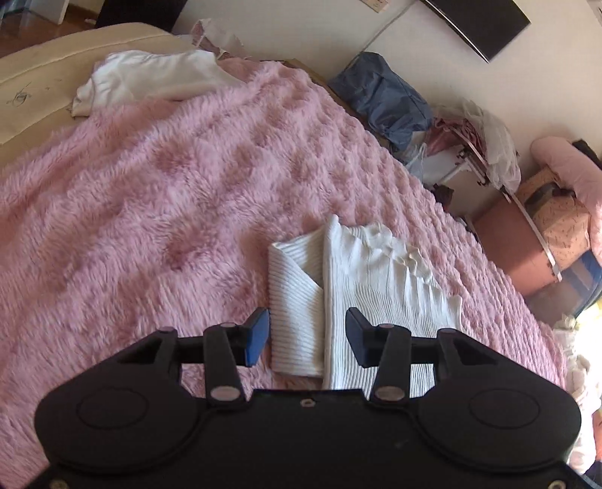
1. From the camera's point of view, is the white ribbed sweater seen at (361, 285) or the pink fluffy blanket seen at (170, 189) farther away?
the white ribbed sweater
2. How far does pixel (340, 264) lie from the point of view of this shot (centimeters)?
32.8 cm
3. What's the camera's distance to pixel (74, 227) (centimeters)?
15.8 cm
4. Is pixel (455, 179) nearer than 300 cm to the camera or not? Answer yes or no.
yes
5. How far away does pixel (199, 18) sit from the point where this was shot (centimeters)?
113.2 cm
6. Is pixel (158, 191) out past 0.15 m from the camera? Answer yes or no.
yes
